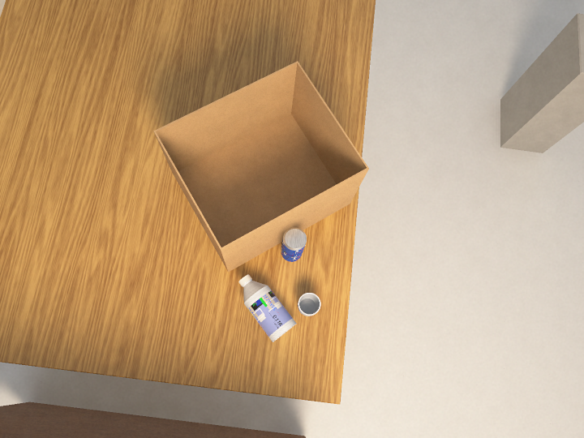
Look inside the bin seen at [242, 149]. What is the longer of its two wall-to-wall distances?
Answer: roughly 0.346 m
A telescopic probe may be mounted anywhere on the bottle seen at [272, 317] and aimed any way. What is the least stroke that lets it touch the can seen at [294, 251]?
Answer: roughly 0.081 m
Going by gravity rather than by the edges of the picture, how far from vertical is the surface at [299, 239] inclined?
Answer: roughly 89 deg
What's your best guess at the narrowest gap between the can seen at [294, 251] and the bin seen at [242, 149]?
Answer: roughly 0.006 m
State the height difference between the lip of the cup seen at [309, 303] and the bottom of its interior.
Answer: roughly 0.052 m
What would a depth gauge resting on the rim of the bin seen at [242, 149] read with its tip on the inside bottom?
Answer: roughly 0.238 m
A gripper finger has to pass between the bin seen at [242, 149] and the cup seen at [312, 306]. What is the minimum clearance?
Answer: roughly 0.143 m
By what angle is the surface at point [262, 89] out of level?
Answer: roughly 90 deg
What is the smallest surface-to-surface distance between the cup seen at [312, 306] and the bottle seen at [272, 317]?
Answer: roughly 0.023 m
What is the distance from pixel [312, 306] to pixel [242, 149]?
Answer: roughly 0.441 m
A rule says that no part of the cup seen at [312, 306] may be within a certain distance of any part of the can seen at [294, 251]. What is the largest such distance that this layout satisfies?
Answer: roughly 0.088 m
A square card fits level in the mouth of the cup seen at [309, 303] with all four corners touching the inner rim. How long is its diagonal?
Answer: roughly 0.047 m
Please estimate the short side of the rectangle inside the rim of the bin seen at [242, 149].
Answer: roughly 0.288 m
